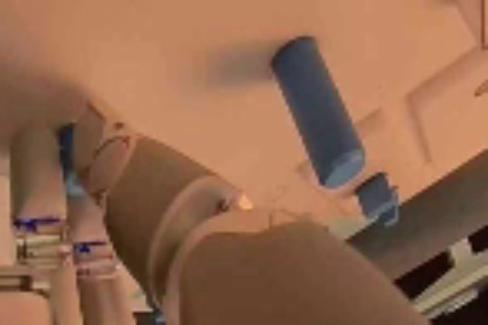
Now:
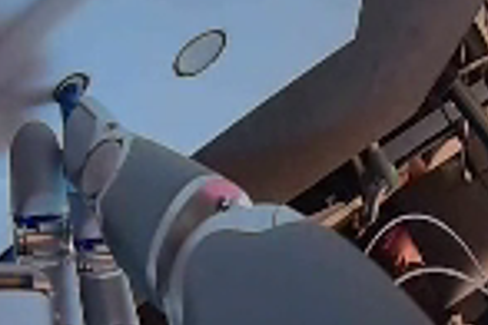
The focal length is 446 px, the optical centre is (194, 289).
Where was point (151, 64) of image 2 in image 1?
out of view
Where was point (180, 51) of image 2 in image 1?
out of view
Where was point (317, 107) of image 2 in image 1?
out of view
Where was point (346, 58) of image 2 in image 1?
out of view
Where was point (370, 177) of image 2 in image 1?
out of view
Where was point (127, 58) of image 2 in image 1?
out of view
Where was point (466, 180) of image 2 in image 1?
out of view
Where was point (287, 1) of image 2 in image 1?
out of view
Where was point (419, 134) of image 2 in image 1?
out of view
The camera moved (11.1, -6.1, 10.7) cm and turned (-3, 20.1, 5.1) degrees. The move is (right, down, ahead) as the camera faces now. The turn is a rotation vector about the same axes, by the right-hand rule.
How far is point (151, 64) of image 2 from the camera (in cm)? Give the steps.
Match in image 1: out of view, so can't triangulate
Depth by eye ≈ 15.0 cm
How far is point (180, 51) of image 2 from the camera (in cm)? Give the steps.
Match in image 1: out of view, so can't triangulate
Depth by eye ≈ 15.3 cm
